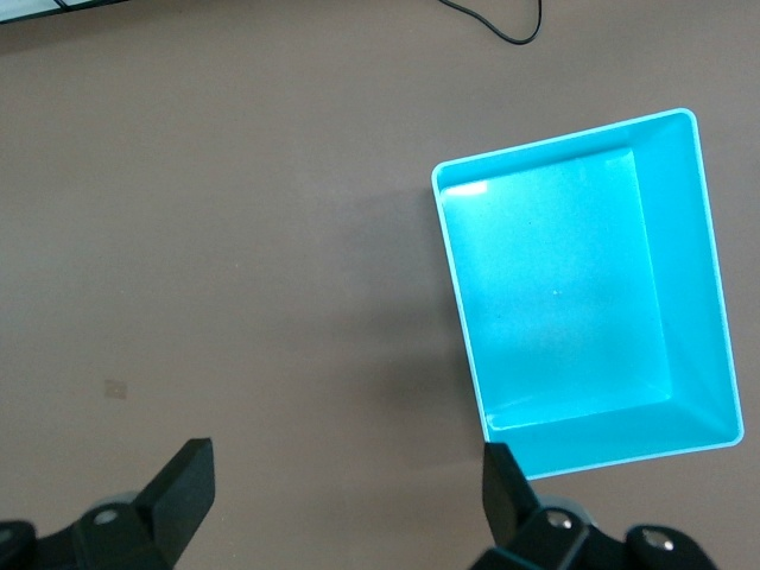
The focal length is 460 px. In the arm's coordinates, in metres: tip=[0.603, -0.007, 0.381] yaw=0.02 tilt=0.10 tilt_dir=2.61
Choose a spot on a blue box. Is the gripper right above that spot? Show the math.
Blue box: pixel (578, 238)
Spot straight below the gripper: (397, 316)
Gap right in the picture ~ 0.207 m
Gap up in the picture ~ 0.088 m
Picture right, in the arm's axes = (cos(yaw), sin(yaw)) = (cos(0.02), sin(0.02)) = (1.000, 0.020)
Picture up, in the arm's axes = (-sin(yaw), cos(yaw)) = (-0.020, 1.000)
Move = gap right * picture right + gap up * picture up = 0.207 * (1.000, 0.020) + 0.088 * (-0.020, 1.000) = (0.205, 0.092) m
Target = tip + move = (0.603, -0.007) + (0.205, 0.092) = (0.808, 0.085) m
Length of the move = sqrt(0.205**2 + 0.092**2) = 0.225 m
Lined up (within 0.02 m)? 0.225 >= 0.02, so no
